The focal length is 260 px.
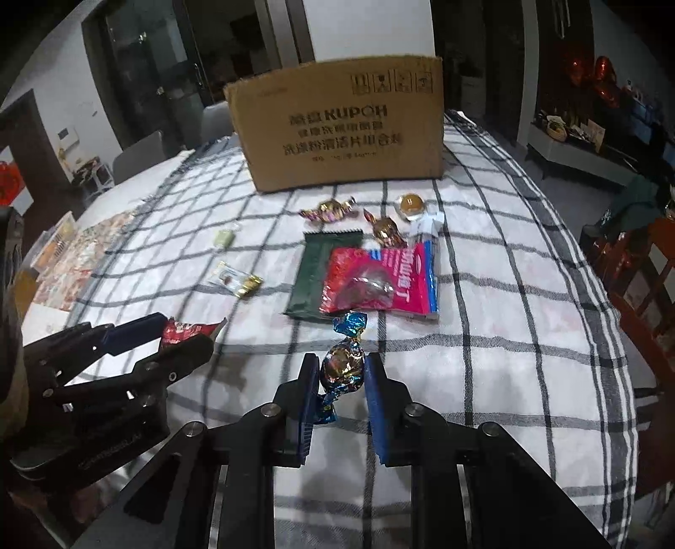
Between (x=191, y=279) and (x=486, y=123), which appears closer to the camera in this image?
(x=191, y=279)

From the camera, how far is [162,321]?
15.7 centimetres

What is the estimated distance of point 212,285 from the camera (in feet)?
0.76

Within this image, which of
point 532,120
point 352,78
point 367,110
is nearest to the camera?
point 352,78

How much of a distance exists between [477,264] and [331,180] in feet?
0.65

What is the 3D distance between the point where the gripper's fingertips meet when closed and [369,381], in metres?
0.03

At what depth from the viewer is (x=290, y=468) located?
0.13 metres

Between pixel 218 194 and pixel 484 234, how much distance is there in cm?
36.9

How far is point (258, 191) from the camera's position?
0.31 meters

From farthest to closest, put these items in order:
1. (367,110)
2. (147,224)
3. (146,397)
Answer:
(147,224) > (367,110) > (146,397)

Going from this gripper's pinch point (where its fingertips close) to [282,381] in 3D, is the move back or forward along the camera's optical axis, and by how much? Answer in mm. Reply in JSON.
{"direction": "forward", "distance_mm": 36}

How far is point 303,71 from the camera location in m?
0.19

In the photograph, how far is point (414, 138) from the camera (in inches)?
9.62

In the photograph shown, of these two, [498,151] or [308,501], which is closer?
[308,501]

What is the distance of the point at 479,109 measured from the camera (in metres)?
2.37

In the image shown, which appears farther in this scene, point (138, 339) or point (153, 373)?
point (138, 339)

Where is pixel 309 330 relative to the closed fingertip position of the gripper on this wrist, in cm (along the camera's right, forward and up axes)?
(-2.4, 5.8, 0.8)

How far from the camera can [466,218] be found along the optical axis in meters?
0.24

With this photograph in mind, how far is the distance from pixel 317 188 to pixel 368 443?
283 mm

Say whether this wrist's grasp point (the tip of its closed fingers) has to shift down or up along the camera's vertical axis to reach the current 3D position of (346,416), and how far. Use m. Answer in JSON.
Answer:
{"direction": "down", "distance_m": 0.040}

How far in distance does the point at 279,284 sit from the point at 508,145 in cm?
288.3

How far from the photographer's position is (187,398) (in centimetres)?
16.3

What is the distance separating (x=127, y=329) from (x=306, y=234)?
0.17 metres

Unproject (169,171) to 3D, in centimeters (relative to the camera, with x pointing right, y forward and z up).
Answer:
(-46.4, 53.5, 32.2)

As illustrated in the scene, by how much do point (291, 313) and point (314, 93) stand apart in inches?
8.68

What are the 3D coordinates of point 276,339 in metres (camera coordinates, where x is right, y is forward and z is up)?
(-0.048, 0.186, -0.036)

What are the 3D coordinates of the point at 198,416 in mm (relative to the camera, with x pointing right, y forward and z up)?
(-104, 154, -91)
